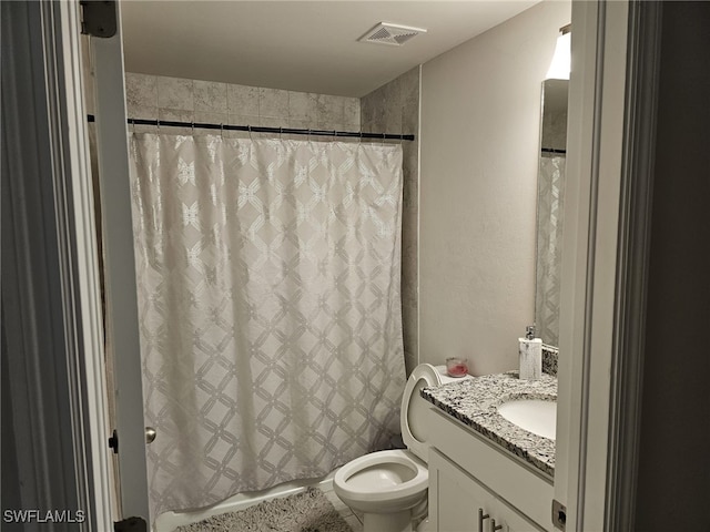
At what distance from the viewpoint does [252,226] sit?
2379 millimetres

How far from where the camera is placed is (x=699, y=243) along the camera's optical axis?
2.66ft

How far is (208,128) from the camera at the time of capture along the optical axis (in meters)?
2.35

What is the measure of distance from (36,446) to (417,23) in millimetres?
2017

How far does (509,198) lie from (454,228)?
396mm

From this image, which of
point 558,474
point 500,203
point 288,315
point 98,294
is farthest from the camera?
point 288,315

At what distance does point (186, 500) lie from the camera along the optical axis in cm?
236

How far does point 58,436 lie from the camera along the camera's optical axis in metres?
0.55

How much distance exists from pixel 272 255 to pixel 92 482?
1.87 m

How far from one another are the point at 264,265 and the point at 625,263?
74.6 inches

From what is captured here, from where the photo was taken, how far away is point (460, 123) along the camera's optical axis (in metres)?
2.31

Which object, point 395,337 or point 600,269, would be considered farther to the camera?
point 395,337

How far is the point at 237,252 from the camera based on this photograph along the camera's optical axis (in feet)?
7.76

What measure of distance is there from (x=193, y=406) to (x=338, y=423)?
0.80 metres

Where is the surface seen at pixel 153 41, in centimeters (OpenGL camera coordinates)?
(-94, 104, -223)

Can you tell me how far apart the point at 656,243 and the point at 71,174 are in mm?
834

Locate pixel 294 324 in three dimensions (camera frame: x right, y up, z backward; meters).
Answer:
(-0.31, -0.30, -2.50)

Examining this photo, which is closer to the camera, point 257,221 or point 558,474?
point 558,474

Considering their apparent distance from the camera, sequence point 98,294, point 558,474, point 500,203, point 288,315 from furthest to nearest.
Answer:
point 288,315, point 500,203, point 558,474, point 98,294

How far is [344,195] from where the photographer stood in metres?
2.58

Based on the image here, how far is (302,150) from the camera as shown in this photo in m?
2.46

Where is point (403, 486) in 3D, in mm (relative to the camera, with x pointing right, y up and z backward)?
(205, -937, -2045)

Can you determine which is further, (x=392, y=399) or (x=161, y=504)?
(x=392, y=399)
